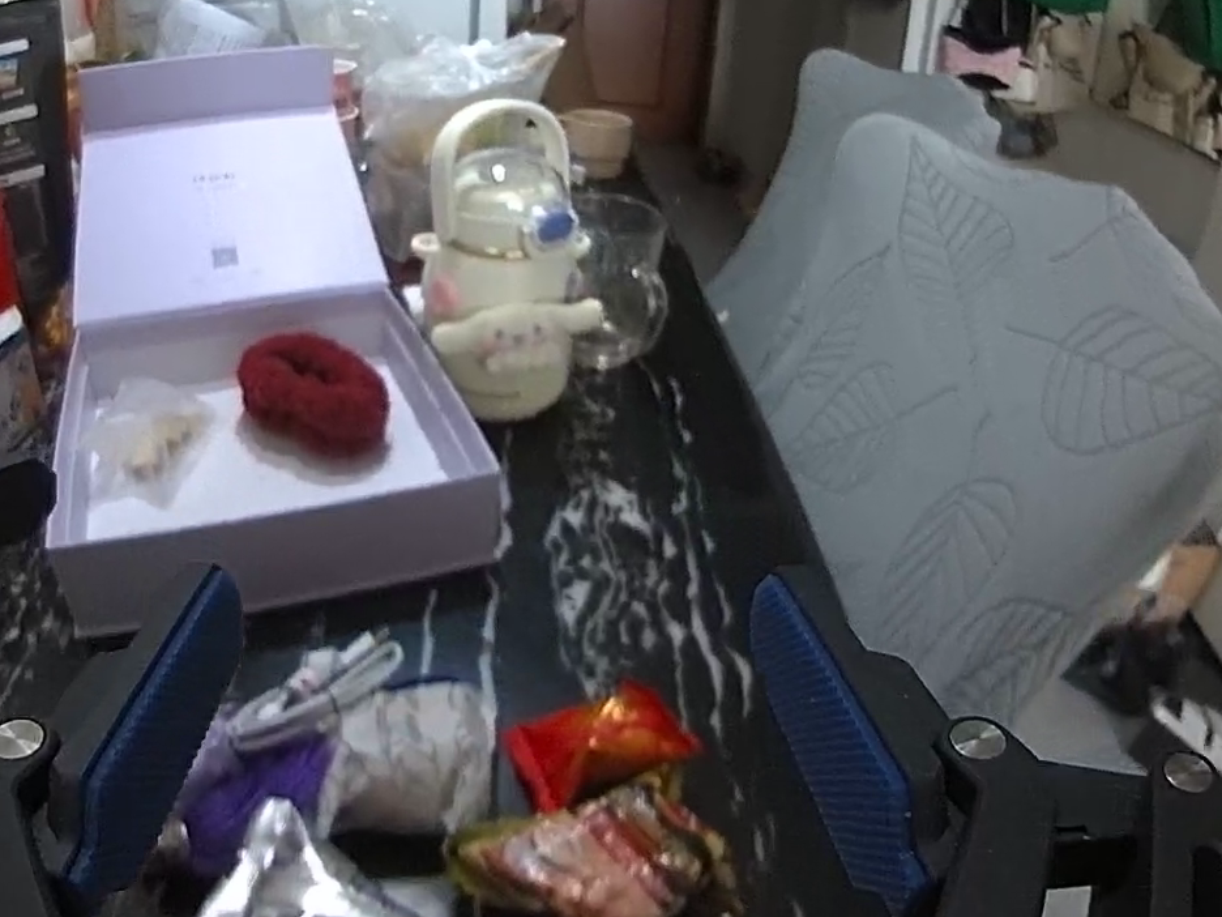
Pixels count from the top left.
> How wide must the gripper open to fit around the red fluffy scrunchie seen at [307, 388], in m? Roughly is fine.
0.06
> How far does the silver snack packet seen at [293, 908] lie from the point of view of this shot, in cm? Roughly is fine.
19
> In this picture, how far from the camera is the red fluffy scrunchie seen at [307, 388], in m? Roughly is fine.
0.45
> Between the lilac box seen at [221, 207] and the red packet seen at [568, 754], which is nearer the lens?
red packet
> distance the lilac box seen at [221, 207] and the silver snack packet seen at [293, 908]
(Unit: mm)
494
